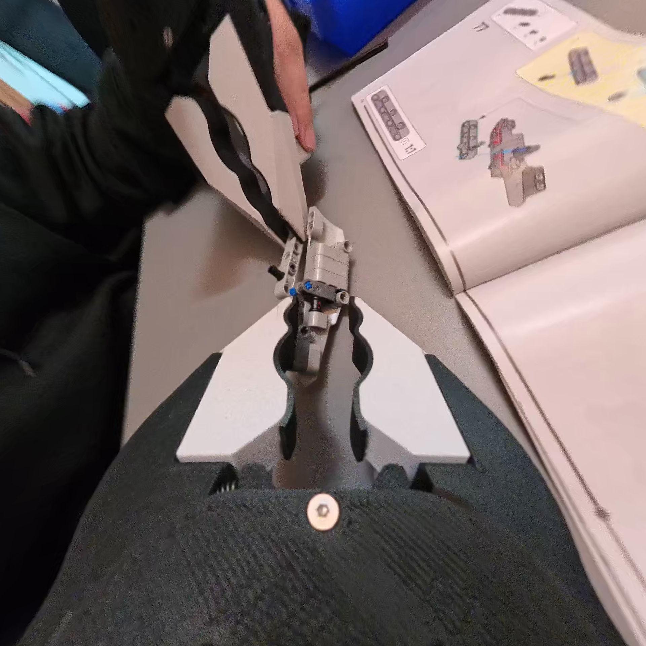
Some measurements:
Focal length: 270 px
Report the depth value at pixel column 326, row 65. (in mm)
around 257 millimetres
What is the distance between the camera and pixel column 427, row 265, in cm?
around 14.9 centimetres
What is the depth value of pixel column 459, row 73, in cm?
around 17.9 centimetres
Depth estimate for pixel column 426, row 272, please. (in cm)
around 14.8 centimetres
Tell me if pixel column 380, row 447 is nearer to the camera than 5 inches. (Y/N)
Y
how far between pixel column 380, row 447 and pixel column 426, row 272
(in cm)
around 10.7 centimetres
